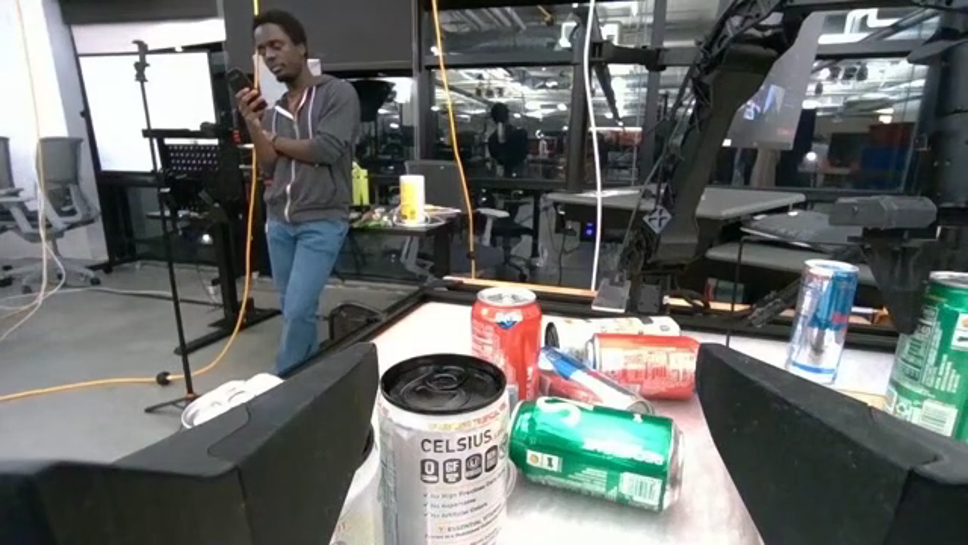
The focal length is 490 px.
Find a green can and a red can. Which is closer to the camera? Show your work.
Green can: pixel (596, 451), depth ≈ 34.7 cm
Red can: pixel (505, 315), depth ≈ 42.4 cm
Compare the depths: 34.7 < 42.4
Closer: green can
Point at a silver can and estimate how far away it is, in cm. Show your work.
Position in the image: (445, 411)
Endpoints: (381, 449), (505, 449)
Size in pixels = 505 - 381 = 124 px
True size ≈ 5.4 cm
Depth = focal length · true size / size in pixels = 490 · 5.4 / 124 = 21.3 cm
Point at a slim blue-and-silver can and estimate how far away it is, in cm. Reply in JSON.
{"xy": [828, 282], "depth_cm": 53.9}
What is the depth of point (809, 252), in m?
0.984
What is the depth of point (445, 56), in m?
3.519
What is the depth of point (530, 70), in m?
3.446
